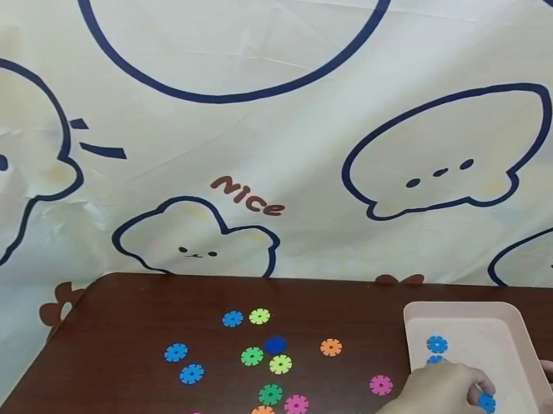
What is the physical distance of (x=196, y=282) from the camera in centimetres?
72.9

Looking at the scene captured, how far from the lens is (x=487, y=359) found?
53.3 cm

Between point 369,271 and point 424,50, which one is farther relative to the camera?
point 369,271

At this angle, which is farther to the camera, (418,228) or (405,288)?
(405,288)

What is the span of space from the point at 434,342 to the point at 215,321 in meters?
0.35

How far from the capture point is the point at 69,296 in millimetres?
711

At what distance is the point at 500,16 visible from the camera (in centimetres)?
34.2

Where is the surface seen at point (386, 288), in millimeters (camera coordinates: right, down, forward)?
(194, 162, 677)

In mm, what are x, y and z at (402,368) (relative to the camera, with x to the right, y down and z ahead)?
(184, 267, 546)

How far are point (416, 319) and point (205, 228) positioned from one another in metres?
0.35

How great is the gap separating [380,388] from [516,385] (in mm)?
198

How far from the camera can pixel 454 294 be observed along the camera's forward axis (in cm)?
65.3

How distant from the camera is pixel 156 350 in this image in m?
0.62

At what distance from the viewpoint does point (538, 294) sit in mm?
629

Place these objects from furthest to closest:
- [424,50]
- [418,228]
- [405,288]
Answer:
[405,288], [418,228], [424,50]

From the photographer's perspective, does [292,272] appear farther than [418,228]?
Yes

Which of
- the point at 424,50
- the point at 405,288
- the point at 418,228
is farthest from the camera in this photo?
the point at 405,288

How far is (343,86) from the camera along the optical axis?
0.43m

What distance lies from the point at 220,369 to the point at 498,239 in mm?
473

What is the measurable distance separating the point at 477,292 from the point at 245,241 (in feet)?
1.38

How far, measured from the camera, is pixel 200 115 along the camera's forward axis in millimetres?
479

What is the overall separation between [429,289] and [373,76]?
0.44 metres

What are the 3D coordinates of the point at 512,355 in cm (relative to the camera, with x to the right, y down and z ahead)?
(35.4, 24.9, 53.0)
